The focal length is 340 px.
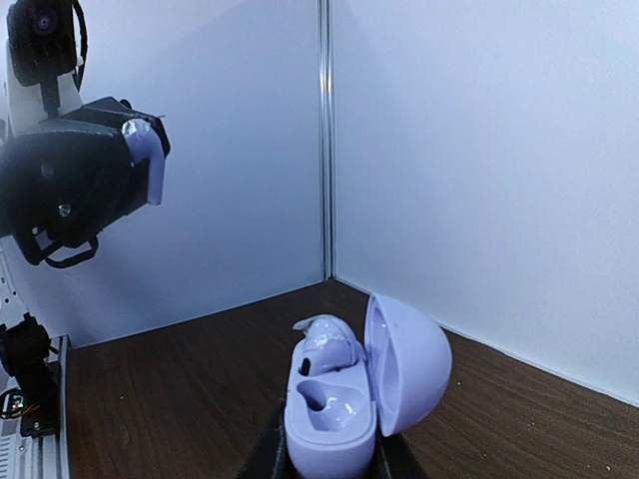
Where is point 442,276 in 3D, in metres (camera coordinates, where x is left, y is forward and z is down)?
(-0.249, 0.682, 0.083)

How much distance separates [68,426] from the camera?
0.347 meters

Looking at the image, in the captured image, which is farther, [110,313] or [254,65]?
[254,65]

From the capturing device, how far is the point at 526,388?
0.448 meters

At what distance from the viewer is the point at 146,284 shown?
26.44 inches

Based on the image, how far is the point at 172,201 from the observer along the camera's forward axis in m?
0.678

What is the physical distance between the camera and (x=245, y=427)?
1.340 ft

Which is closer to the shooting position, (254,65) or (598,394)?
(598,394)

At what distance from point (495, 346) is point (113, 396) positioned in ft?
2.281

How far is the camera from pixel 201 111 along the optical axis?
675 millimetres

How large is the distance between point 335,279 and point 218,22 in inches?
28.69

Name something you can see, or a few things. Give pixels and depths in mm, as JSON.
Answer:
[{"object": "case", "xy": [334, 424], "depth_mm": 69}]

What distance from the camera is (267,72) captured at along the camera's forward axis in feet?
2.459

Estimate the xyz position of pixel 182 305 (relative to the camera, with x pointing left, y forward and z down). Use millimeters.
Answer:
(331, 734, 160)

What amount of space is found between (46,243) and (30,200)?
27 millimetres

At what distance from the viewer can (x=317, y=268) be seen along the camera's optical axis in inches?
38.35

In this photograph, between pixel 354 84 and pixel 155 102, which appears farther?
pixel 354 84

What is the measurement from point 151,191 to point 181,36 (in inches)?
26.86
